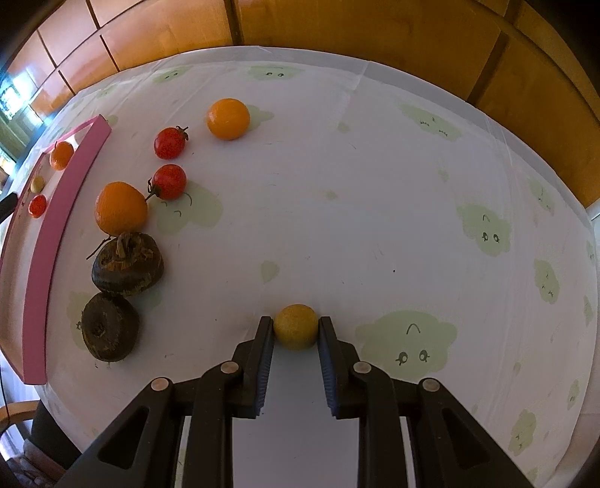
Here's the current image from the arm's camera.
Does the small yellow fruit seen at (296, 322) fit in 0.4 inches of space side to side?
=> No.
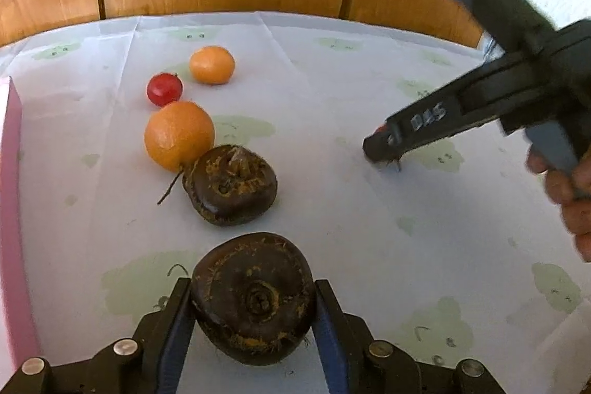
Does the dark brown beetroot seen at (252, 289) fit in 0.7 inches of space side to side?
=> No.
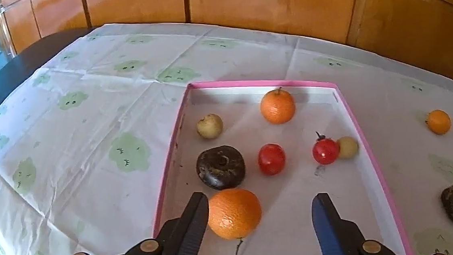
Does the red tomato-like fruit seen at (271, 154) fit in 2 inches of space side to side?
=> Yes.
